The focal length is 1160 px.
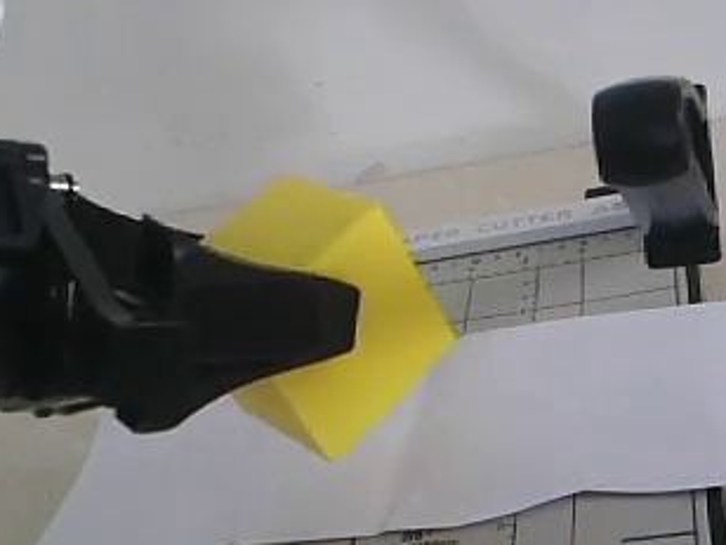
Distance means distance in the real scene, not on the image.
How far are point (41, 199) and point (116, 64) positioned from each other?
1.279ft

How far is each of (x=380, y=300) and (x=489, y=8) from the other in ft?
0.961

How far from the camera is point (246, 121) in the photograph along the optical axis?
706 mm

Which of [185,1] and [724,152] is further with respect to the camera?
[185,1]

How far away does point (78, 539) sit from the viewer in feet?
1.506

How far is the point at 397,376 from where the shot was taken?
0.398 meters

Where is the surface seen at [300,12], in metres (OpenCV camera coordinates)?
(-0.033, -0.142, 0.655)

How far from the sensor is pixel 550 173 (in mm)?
647

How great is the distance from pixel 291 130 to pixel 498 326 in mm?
265

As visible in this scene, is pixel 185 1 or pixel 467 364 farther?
pixel 185 1

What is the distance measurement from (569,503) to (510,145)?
0.332 m

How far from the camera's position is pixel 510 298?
49.4 centimetres

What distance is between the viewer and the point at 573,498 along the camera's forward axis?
38.5 cm

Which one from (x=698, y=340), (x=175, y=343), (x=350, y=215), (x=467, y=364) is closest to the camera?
(x=175, y=343)

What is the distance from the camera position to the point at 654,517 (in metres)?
0.367

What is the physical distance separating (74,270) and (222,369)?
0.158 ft

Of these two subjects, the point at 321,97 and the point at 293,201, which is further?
the point at 321,97

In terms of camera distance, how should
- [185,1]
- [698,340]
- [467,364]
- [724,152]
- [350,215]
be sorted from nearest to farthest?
[350,215] → [698,340] → [467,364] → [724,152] → [185,1]

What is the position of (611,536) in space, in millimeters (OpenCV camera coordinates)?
(80, 85, 367)

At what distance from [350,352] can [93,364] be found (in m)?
0.087

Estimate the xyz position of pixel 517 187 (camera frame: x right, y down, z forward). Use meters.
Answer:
(0.086, -0.048, 0.647)

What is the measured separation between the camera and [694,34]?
0.614 m

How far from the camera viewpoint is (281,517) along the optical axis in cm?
42.5
